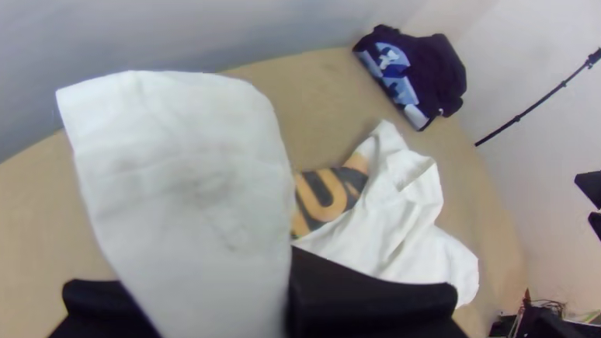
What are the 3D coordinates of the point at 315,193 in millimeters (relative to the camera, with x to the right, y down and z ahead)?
(17, 27, 301)

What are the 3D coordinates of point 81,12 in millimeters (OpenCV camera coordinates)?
(-267, -209, 211)

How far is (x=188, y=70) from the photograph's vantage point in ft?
1.49

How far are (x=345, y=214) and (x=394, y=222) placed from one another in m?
0.06

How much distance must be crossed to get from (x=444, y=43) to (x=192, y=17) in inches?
20.63

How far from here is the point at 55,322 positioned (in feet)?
0.47

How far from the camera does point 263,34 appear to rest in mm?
499

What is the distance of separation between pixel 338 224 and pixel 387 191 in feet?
0.24

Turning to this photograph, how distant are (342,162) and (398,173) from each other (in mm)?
77

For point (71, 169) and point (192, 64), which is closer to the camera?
point (71, 169)

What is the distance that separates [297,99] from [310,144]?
2.84 inches

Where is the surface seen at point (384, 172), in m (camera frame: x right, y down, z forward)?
(0.105, 0.004, 0.321)

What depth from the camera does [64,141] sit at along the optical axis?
218 mm

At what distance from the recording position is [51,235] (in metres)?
0.18

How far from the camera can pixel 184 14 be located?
338mm

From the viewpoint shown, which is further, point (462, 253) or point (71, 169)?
point (462, 253)

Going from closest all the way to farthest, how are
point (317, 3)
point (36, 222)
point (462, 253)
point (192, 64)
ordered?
point (36, 222) < point (462, 253) < point (192, 64) < point (317, 3)

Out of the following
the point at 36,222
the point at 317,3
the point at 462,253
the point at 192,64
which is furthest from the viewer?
the point at 317,3

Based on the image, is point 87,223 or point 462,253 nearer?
point 87,223

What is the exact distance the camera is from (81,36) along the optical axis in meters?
0.24

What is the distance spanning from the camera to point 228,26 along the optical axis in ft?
1.38

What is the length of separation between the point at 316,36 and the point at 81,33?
1.719 ft

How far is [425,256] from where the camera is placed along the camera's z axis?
0.947 feet
